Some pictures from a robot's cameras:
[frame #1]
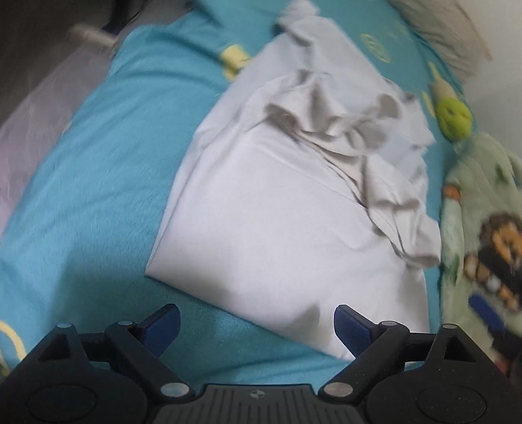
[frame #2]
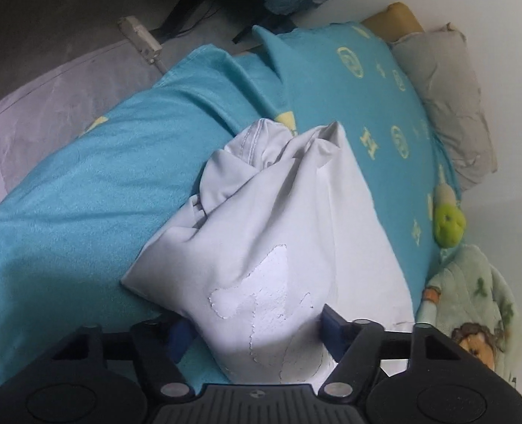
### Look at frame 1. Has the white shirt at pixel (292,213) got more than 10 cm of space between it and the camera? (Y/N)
Y

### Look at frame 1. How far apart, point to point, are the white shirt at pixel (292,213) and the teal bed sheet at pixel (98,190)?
about 14.6 cm

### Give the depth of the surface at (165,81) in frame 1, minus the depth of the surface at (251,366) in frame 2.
10.0 cm

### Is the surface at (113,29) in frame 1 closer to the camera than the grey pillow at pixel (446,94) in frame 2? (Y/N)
Y

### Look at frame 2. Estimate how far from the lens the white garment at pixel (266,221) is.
about 14.0 cm

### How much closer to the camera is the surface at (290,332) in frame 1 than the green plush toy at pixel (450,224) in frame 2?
42.5 cm

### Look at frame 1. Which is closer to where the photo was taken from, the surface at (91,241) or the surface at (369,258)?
the surface at (91,241)

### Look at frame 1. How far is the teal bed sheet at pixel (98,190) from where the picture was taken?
about 16.9 cm

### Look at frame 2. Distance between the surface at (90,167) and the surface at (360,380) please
about 18.2 cm

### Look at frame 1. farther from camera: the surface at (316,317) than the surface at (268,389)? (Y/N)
Y

